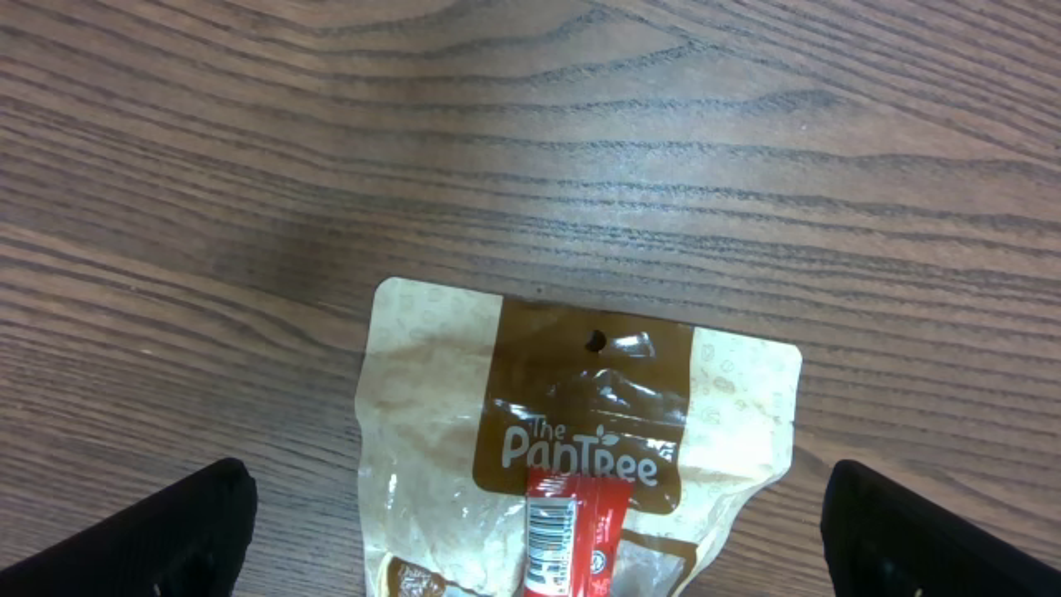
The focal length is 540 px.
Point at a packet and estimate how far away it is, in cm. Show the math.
Position in the image: (514, 387)
Edge pixels: (361, 433), (753, 494)
Size in the image = sqrt((753 - 361)^2 + (494 - 433)^2) = 397 px
True size: about 14.3 cm
Distance from the camera = focal length * true size / size in the image = 540 * 14.3 / 397 = 19.5 cm
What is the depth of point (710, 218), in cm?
19.0
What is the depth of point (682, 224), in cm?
19.0
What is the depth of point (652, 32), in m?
0.176
